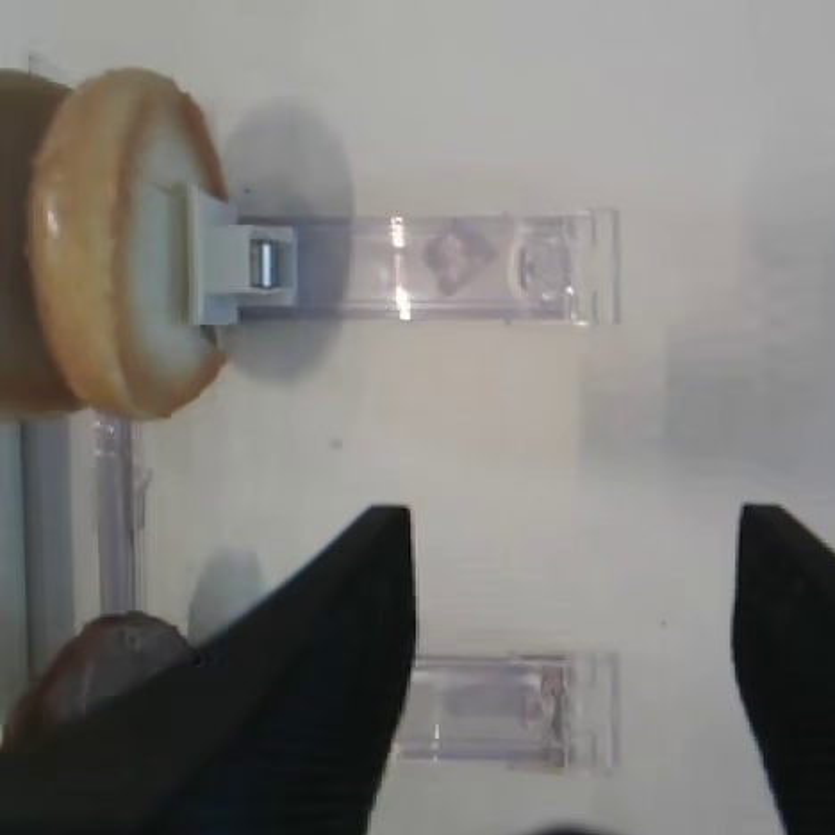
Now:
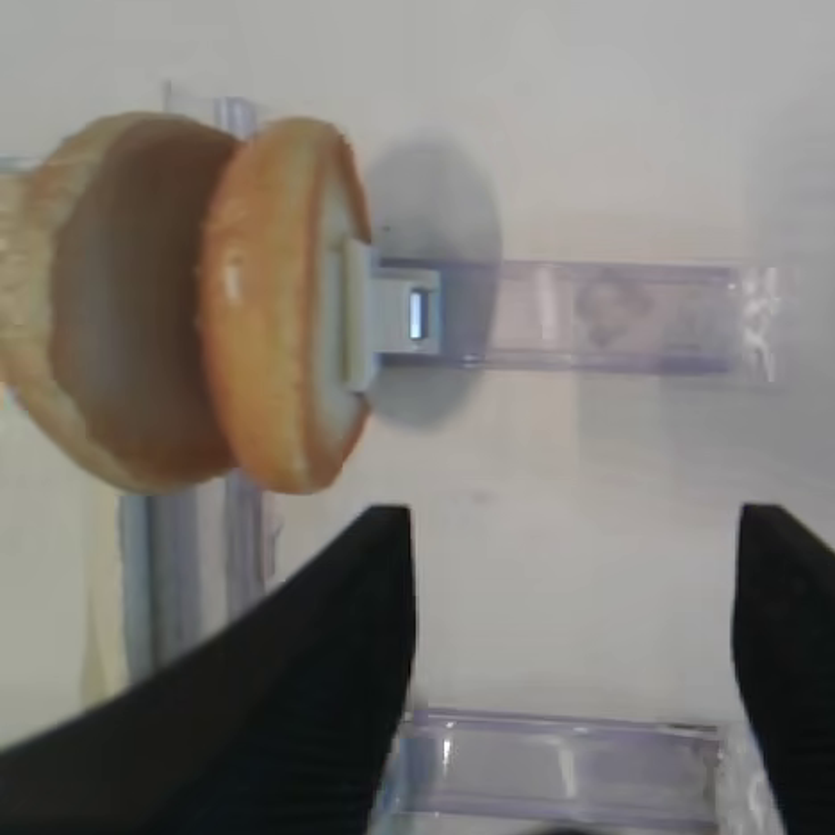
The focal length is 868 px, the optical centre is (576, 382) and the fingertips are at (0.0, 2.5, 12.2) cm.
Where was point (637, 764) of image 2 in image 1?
[489, 697]
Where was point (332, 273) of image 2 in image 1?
[163, 211]
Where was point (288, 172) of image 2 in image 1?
[108, 107]
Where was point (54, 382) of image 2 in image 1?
out of view
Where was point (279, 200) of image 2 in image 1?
[95, 130]
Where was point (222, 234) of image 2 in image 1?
[45, 165]
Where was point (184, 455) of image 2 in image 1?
[26, 388]
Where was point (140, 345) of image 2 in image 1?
out of view
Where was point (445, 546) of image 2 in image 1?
[305, 492]
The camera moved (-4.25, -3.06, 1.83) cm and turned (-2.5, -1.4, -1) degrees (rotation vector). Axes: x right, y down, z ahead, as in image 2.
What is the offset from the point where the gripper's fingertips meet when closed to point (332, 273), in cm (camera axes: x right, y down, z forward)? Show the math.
Same point in image 1: (163, 211)
Lens distortion: small
With the camera's turn undone = (163, 211) rotated by (2.5, 1.4, 1) degrees = (188, 166)
Parallax in x = 188 - 332 = -144 px
Pixels from centre = 188 - 576 = -388 px
Depth = (focal length * move right - pixels from centre * move ahead) / parallax = (868 * (-4.25) - (-388) * 1.83) / (-144) = (-3689 - (-710.04)) / (-144) = -2978.96 / (-144) = 20.7 cm
Right of the camera = (x - centre x) * depth / focal length = (332 - 576) * 20.7 / 868 = -5.8 cm
Down from the camera = (y - centre y) * depth / focal length = (273 - 382) * 20.7 / 868 = -2.6 cm
From the fingertips = (right, down, depth) - fingertips = (-5.8, -2.6, 20.7) - (0.0, 2.5, 12.2) = (-5.8, -5.1, 8.5) cm
Between the fingers? no
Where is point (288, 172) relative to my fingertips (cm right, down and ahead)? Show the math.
Same point in image 1: (108, 107)
Lens distortion: small
With the camera's turn undone = (108, 107) rotated by (2.5, 1.4, 1) degrees = (133, 61)
Parallax in x = 133 - 288 = -155 px
Pixels from centre = 133 - 576 = -443 px
Depth = (focal length * move right - pixels from centre * move ahead) / parallax = (868 * (-4.25) - (-443) * 1.83) / (-155) = (-3689 - (-810.69)) / (-155) = -2878.31 / (-155) = 18.6 cm
Right of the camera = (x - centre x) * depth / focal length = (288 - 576) * 18.6 / 868 = -6.2 cm
Down from the camera = (y - centre y) * depth / focal length = (172 - 382) * 18.6 / 868 = -4.5 cm
From the fingertips = (right, down, depth) - fingertips = (-6.2, -4.5, 18.6) - (0.0, 2.5, 12.2) = (-6.2, -7.0, 6.4) cm
Between the fingers? no
